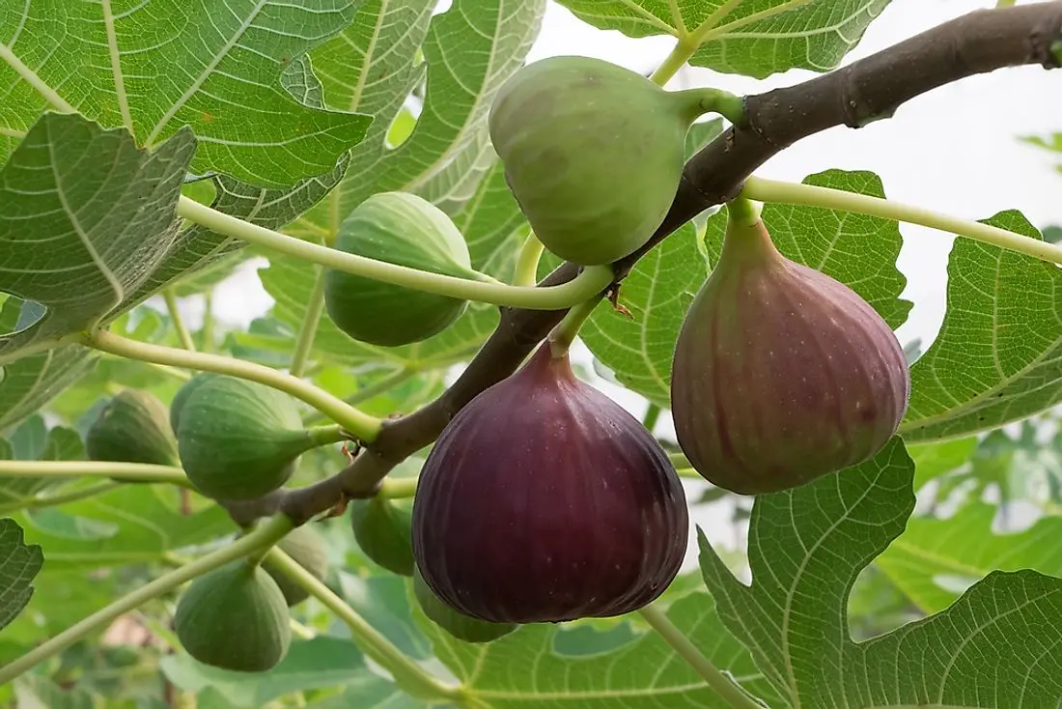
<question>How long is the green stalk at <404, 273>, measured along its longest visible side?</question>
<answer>8.4 cm</answer>
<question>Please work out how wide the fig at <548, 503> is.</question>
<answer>5.3 cm</answer>
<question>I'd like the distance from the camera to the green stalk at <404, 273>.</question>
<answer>33.9 cm</answer>
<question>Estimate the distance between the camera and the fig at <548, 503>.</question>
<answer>33.3 cm</answer>
